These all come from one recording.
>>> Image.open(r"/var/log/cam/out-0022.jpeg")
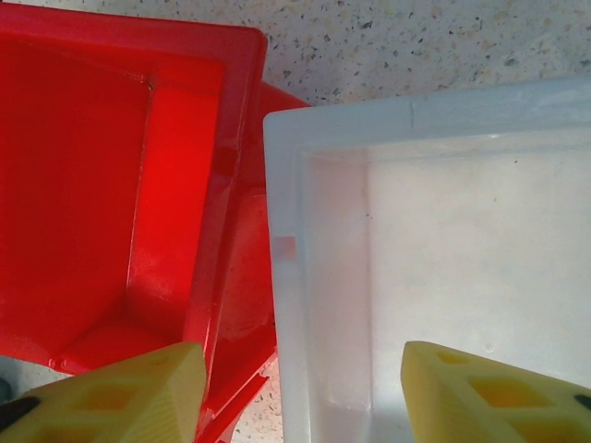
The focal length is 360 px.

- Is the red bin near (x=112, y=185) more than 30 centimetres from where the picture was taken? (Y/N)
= N
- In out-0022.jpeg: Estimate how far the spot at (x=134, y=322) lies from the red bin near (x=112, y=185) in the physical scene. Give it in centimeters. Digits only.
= 8.3
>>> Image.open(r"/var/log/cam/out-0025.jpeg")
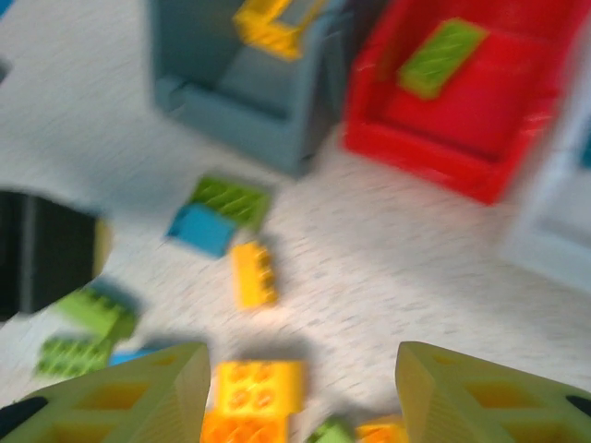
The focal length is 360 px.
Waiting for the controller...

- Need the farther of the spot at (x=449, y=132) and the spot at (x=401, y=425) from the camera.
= spot at (x=449, y=132)
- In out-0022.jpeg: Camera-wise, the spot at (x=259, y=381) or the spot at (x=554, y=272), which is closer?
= spot at (x=554, y=272)
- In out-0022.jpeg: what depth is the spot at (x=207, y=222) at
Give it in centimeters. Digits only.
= 10.3
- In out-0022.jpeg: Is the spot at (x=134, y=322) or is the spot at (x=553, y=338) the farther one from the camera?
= spot at (x=134, y=322)
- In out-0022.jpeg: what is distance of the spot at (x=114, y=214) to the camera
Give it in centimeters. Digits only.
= 19.7
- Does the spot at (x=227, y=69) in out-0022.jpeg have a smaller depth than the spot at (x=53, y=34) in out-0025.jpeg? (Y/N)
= Y
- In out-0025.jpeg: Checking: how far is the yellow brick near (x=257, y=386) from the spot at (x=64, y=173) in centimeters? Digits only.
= 30.4
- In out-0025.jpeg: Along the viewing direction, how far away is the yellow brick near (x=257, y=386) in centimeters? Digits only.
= 23.2
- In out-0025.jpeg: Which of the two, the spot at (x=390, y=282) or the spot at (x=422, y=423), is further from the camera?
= spot at (x=390, y=282)
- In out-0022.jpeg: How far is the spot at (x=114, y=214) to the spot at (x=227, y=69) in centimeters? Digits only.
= 13.4
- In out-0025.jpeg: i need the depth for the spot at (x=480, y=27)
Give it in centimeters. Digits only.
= 31.2
